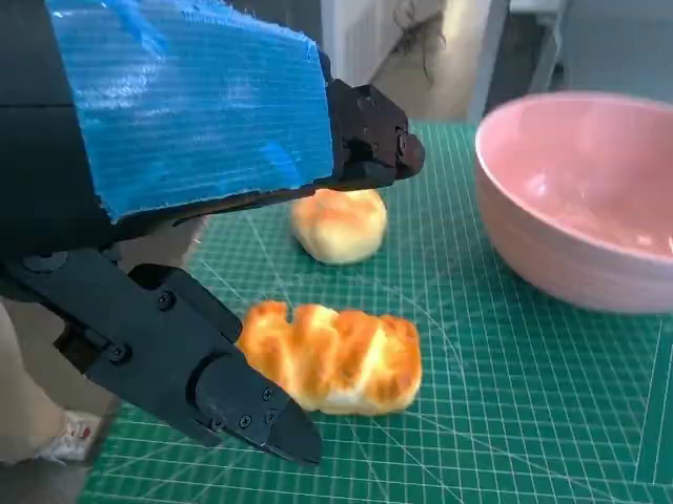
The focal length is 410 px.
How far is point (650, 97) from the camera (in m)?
1.037
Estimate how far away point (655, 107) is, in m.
0.321
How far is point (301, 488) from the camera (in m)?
0.216
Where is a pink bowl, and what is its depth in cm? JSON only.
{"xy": [575, 165], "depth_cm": 35.1}
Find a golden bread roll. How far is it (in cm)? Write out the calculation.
Pixel: (347, 362)
Edge pixels: (321, 410), (336, 311)
Size in pixels = √((336 - 321)² + (410 - 311)²) = 100 px
True size ≈ 5.7 cm
Depth = focal length × true size / size in pixels = 410 × 5.7 / 100 = 23.4 cm
